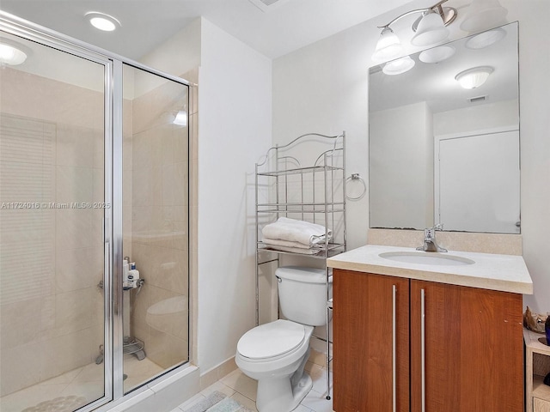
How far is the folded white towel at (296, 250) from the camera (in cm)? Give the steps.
Endpoints: (265, 247), (319, 252)
Actual size ≈ 34.2 cm
Apparent size = √((319 − 265)² + (252 − 247)²) = 54 px
Focal length ≈ 290 px
Depth = focal length × actual size / apparent size = 290 × 34.2 / 54 = 183.7 cm
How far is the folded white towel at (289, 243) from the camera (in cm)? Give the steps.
Endpoints: (263, 242), (323, 244)
Actual size ≈ 38.5 cm
Apparent size = √((323 − 263)² + (244 − 242)²) = 60 px
Depth = focal length × actual size / apparent size = 290 × 38.5 / 60 = 186.1 cm
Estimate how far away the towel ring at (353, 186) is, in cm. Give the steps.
Endpoints: (356, 173), (356, 201)
Actual size ≈ 18.5 cm
Apparent size = 201 − 173 = 28 px
Depth = focal length × actual size / apparent size = 290 × 18.5 / 28 = 191.6 cm
